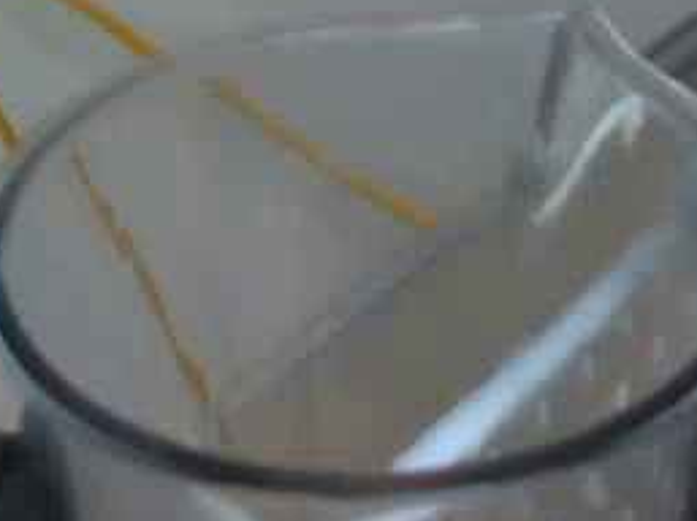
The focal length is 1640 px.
<question>checking depth order, pixel (139, 261) or pixel (215, 28) nearer the camera?
(A) pixel (139, 261) (B) pixel (215, 28)</question>
<answer>(A)</answer>
<question>camera to pixel (505, 487) distance pls
(A) 9.3cm (B) 5.5cm</question>
<answer>(A)</answer>
<question>Estimate depth: pixel (58, 1).
(A) 53.9cm (B) 105.1cm</question>
<answer>(B)</answer>
